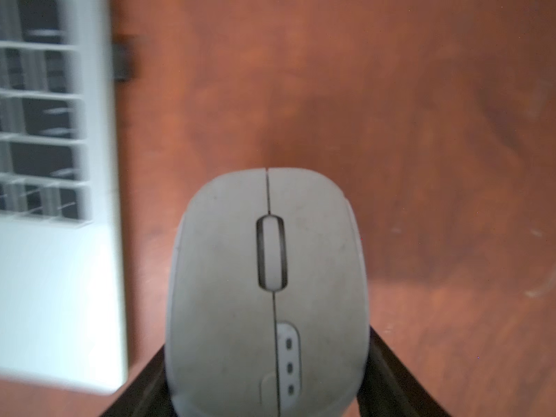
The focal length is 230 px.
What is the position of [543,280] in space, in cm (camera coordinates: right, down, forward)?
(13.6, 3.5, 12.4)

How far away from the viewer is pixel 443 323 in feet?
0.430

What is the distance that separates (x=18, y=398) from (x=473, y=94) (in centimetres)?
30.4

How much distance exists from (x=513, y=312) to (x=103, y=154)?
0.223 metres

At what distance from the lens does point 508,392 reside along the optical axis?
0.461 ft

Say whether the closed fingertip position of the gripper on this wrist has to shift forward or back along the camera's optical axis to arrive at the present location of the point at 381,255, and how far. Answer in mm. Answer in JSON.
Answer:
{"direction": "forward", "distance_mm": 27}

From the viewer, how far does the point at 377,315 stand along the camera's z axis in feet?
0.429

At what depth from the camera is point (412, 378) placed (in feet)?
0.224

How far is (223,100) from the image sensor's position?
10.6cm

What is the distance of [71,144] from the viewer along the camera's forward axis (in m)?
0.108

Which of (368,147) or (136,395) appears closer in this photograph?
(136,395)

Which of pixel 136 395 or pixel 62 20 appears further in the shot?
pixel 62 20

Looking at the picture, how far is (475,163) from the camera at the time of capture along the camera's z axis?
111mm

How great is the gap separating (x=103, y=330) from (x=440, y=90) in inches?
8.18

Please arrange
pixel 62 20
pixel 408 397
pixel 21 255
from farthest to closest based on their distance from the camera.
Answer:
pixel 21 255, pixel 62 20, pixel 408 397

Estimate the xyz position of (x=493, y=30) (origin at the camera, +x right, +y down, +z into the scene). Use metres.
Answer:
(0.090, -0.070, 0.098)

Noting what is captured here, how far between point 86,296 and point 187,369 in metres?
0.102

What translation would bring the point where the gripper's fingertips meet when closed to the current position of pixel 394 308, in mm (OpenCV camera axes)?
(65, 2, 34)

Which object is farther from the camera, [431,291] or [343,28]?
[431,291]

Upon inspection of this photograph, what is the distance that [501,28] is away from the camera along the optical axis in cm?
9.8

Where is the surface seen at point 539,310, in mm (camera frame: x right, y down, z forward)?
(138, 50, 128)

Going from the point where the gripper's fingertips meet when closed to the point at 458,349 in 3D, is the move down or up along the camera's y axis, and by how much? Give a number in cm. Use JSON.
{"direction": "down", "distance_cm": 2.5}

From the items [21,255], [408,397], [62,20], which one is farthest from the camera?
[21,255]

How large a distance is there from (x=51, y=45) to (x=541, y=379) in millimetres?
297

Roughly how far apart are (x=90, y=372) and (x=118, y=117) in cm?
14.1

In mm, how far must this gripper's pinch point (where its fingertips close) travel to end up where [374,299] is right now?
63

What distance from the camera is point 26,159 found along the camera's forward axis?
11.1 cm
